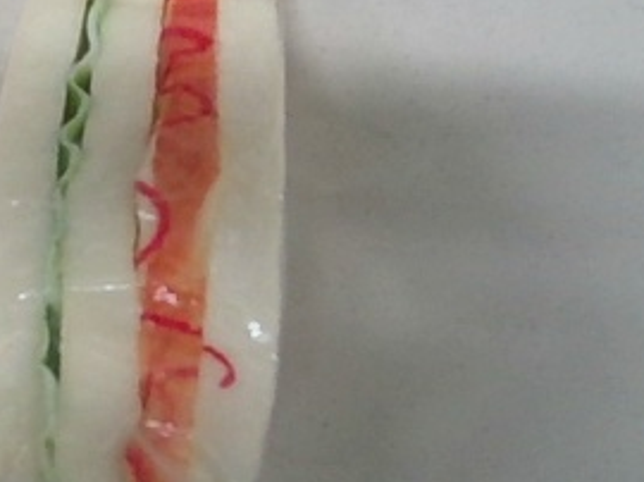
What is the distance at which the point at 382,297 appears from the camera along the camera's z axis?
21.4 centimetres

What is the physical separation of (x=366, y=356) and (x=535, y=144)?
2.34 inches

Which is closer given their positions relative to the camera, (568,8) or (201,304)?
(201,304)

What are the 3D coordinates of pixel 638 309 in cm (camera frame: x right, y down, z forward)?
(6.9, 1.5, 22.2)

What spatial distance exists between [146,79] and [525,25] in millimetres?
81

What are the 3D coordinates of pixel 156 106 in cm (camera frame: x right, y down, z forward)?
(-2.9, -2.4, 16.0)

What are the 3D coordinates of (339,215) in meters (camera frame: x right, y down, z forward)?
(0.003, -0.005, 0.206)

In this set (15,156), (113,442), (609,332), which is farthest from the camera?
(609,332)

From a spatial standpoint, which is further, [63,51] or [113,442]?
[63,51]

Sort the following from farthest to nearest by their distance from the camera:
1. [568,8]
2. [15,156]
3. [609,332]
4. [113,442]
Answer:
[609,332] > [568,8] > [15,156] > [113,442]

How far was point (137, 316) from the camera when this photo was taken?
14.1 cm

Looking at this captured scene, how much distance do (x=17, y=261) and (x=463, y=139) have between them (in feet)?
0.334

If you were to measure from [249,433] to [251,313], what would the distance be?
1.9cm

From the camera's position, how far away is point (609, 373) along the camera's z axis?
227 mm

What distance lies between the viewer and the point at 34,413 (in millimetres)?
133

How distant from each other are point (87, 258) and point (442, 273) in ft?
0.307

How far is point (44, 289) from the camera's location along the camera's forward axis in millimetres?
141

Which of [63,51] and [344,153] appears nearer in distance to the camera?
[63,51]

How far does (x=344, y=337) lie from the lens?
0.216 meters

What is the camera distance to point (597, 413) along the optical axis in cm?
23.0

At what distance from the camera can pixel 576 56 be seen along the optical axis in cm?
20.2

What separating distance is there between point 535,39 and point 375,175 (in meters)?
0.042

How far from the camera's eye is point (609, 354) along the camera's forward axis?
225 mm
